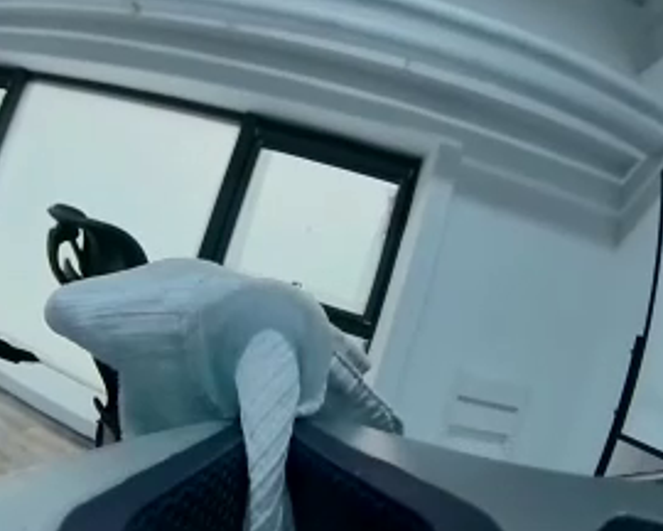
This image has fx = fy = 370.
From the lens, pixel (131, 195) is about 6 feet away.
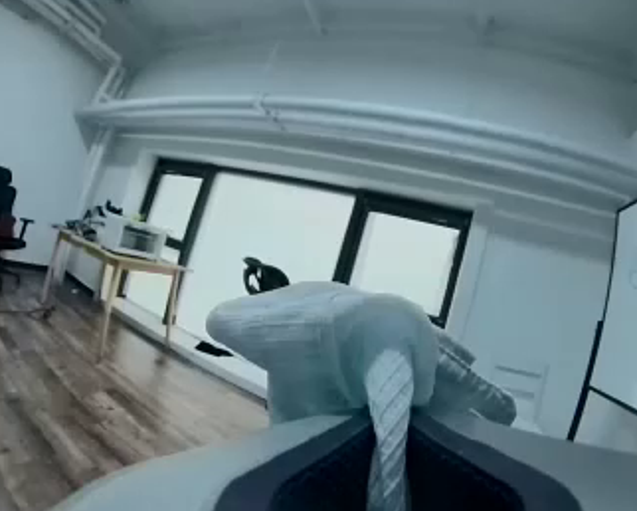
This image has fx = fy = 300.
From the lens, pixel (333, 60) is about 7 feet away.
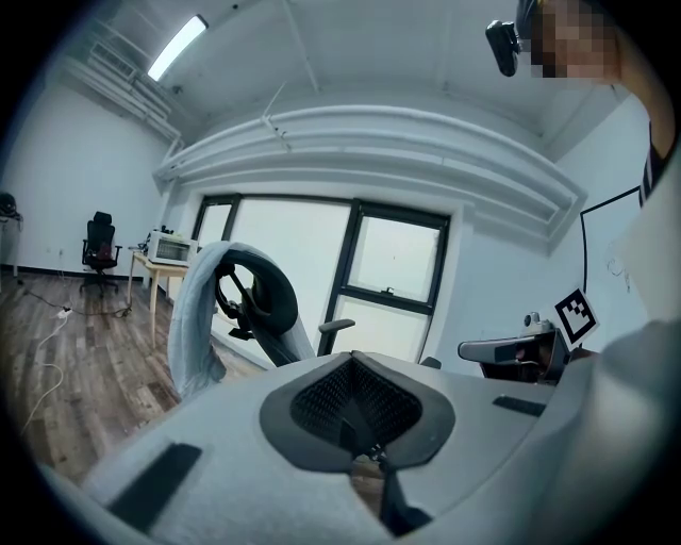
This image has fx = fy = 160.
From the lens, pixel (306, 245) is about 5 feet away.
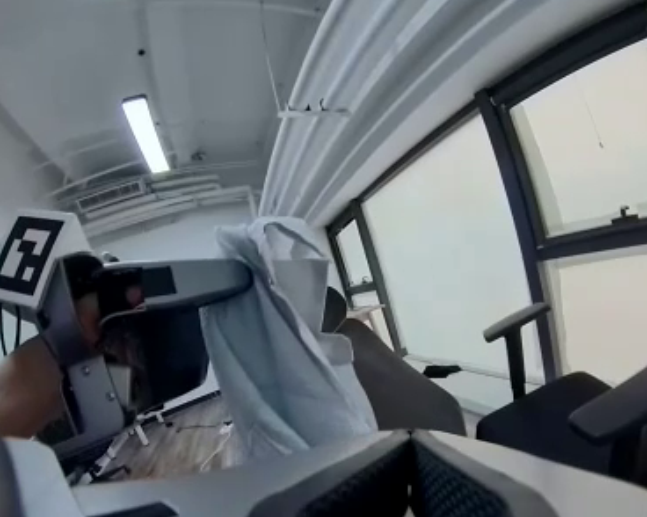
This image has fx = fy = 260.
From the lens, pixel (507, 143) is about 3 feet away.
